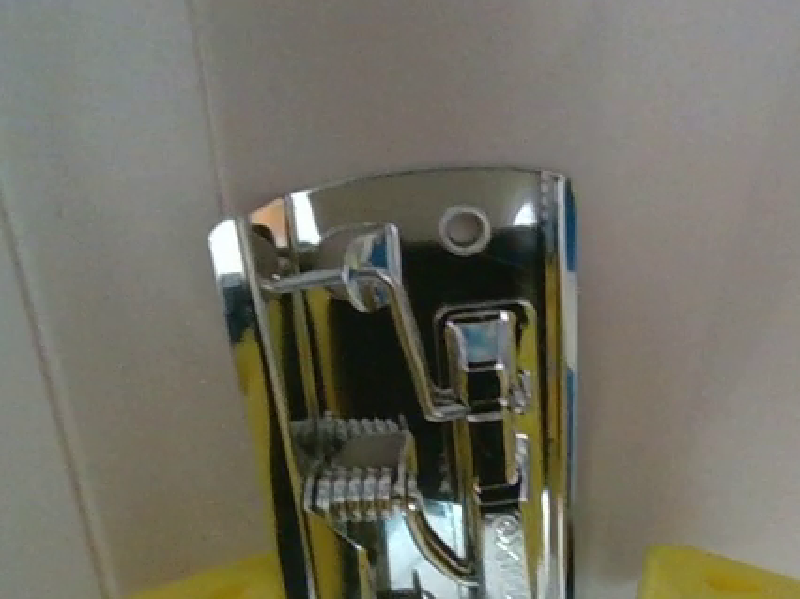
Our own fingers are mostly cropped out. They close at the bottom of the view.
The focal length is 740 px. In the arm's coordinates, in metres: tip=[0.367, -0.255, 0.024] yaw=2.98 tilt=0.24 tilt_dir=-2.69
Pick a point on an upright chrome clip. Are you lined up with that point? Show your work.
Upright chrome clip: at (427, 425)
Spot straight below the gripper: (475, 583)
Error right in the image ≈ -0.006 m
Error up in the image ≈ 0.025 m
Image right, in the arm's axes = (cos(yaw), sin(yaw)) = (cos(2.98), sin(2.98)) = (-0.987, 0.161)
Image up, in the arm's axes = (-sin(yaw), cos(yaw)) = (-0.161, -0.987)
Move = error right * image right + error up * image up = -0.006 * (-0.987, 0.161) + 0.025 * (-0.161, -0.987) = (0.002, -0.026) m
New position = tip + move = (0.367, -0.255) + (0.002, -0.026) = (0.369, -0.281) m
Distance to move = sqrt(0.002^2 + (-0.026)^2) = 0.026 m
Lined up (within 0.02 m)? 0.026 >= 0.02, so no
